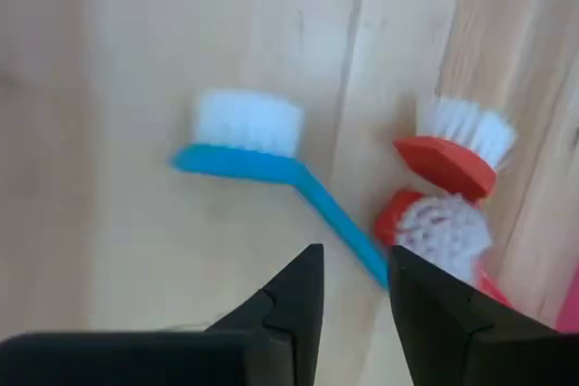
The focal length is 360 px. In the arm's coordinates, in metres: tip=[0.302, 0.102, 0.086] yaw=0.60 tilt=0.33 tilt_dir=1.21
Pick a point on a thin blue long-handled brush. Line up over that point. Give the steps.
Thin blue long-handled brush: pixel (259, 154)
Spot straight below the gripper: (307, 214)
Offset right in the picture ≈ -0.023 m
Offset up in the picture ≈ 0.029 m
Picture right, in the arm's axes = (cos(yaw), sin(yaw)) = (cos(0.60), sin(0.60)) = (0.825, 0.565)
Picture up, in the arm's axes = (-sin(yaw), cos(yaw)) = (-0.565, 0.825)
Move = offset right · picture right + offset up · picture up = -0.023 · (0.825, 0.565) + 0.029 · (-0.565, 0.825) = (-0.035, 0.011) m
New position = tip + move = (0.302, 0.102) + (-0.035, 0.011) = (0.267, 0.113) m
Length of the move = √((-0.035)² + 0.011²) = 0.037 m
Lined up already (within 0.02 m)? 0.037 ≥ 0.02, so no
